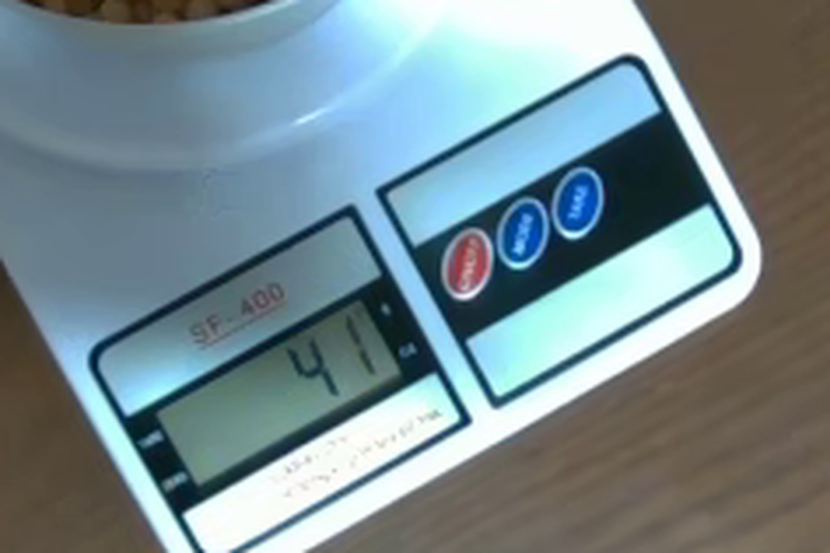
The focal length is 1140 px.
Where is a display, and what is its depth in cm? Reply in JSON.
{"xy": [330, 362], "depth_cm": 25.2}
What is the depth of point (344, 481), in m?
0.252
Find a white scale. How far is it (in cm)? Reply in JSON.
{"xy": [362, 225], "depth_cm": 25.1}
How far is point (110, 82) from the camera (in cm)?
22.1
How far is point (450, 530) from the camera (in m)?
0.267
